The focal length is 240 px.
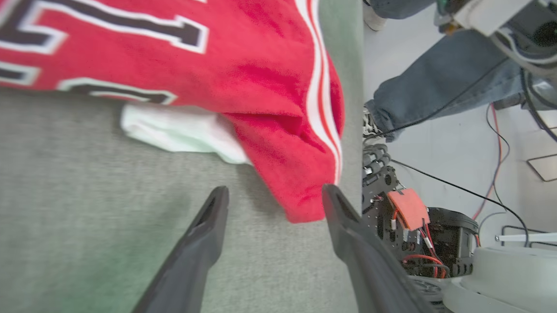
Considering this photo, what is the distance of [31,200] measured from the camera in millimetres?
93

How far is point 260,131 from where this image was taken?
129mm

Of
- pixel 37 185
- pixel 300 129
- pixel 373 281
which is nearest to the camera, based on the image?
pixel 373 281

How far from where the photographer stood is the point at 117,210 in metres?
0.108

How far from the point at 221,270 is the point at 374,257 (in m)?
0.094

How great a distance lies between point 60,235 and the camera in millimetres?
96

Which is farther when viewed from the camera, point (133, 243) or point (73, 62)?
point (133, 243)

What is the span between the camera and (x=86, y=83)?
8.6 cm

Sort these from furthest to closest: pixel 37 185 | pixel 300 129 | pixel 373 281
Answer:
pixel 300 129, pixel 37 185, pixel 373 281

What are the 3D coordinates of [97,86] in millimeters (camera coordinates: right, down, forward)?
(-69, -27, 89)

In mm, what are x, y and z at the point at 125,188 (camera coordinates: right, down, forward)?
(-72, 15, 111)

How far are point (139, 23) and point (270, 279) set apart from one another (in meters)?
0.150

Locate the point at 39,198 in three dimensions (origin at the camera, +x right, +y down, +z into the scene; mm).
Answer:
(-99, 17, 94)

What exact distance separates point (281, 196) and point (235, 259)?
1.77 inches

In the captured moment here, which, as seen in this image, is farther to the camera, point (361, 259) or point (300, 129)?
point (300, 129)

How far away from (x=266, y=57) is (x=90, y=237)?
0.384ft

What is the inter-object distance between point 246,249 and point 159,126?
0.085m

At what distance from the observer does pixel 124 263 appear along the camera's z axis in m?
0.108

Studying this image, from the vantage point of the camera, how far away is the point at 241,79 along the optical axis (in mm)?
120

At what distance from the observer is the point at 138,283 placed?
0.360 feet

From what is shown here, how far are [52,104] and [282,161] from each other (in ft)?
0.366

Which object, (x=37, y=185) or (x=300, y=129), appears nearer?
(x=37, y=185)

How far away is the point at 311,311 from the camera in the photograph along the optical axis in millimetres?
172
